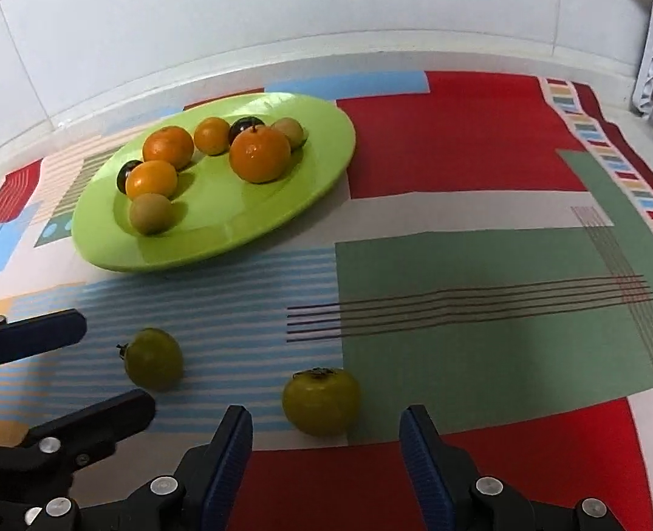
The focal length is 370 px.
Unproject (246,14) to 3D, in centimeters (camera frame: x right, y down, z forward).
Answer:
(-7.6, -24.7, 29.9)

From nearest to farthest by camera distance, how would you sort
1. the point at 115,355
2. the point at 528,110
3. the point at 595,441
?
the point at 595,441, the point at 115,355, the point at 528,110

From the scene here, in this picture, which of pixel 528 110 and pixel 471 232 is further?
pixel 528 110

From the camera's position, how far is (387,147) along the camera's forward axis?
26.8cm

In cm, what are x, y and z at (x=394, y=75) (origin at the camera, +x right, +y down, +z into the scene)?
(6.6, -18.9, 33.1)

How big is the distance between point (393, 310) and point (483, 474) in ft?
0.277

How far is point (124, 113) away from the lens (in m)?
0.347

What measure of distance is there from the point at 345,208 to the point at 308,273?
0.176 ft

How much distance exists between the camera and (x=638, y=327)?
0.479 feet

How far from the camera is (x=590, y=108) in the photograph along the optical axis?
0.301 m

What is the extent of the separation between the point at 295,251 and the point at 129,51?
1.017 ft

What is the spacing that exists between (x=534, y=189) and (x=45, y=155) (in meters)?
0.517

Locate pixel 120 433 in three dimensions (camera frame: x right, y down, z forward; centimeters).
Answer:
(-7.5, 5.8, 11.0)

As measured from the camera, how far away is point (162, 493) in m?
0.065

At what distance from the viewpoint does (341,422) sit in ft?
0.401

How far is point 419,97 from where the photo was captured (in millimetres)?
313

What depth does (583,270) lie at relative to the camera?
0.175m

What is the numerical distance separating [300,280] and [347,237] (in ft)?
0.126

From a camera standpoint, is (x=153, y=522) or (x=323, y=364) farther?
(x=323, y=364)

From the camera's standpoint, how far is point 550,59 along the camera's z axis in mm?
309

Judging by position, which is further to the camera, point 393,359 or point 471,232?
point 471,232

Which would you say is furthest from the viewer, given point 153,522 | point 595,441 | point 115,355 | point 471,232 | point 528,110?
point 528,110

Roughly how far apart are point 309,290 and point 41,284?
211 millimetres
